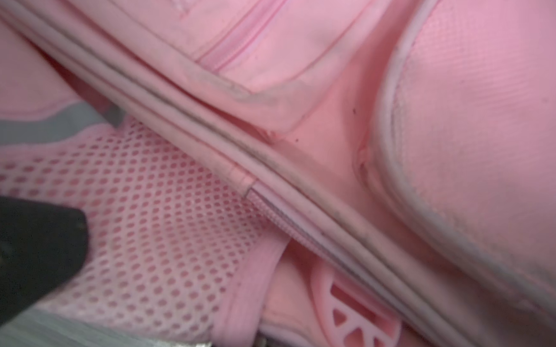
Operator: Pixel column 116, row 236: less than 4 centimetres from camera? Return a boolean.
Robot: False
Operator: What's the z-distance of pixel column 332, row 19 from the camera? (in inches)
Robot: 3.6 inches
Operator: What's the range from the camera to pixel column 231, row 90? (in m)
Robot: 0.077 metres
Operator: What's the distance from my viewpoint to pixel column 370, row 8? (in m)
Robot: 0.091 metres
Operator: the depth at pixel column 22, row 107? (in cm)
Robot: 6.2 centimetres
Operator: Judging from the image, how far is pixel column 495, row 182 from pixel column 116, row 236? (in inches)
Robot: 5.2 inches
